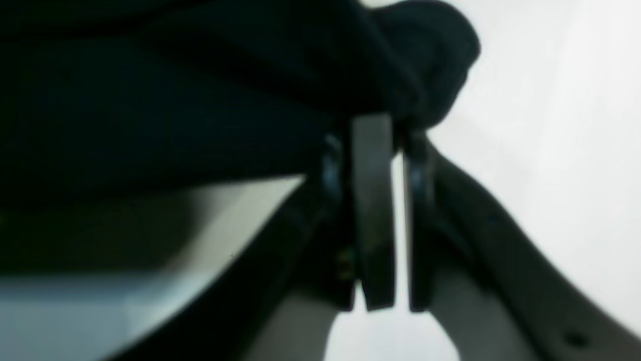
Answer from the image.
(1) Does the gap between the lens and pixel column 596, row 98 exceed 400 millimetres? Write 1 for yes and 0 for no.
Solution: 0
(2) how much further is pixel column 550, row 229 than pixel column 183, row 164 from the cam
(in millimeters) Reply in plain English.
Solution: Around 49 millimetres deeper.
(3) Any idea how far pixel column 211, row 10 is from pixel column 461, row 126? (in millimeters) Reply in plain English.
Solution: They're about 115 millimetres apart.
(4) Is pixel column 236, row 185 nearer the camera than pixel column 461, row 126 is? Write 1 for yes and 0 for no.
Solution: 1
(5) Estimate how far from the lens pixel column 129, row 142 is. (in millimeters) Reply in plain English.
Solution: It's 161 millimetres away.
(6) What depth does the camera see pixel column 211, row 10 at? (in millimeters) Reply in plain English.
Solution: Depth: 168 millimetres.
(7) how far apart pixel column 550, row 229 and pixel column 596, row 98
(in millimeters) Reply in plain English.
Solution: About 80 millimetres apart.
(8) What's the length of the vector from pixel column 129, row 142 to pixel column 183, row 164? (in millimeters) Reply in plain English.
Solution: I'd say 17 millimetres.
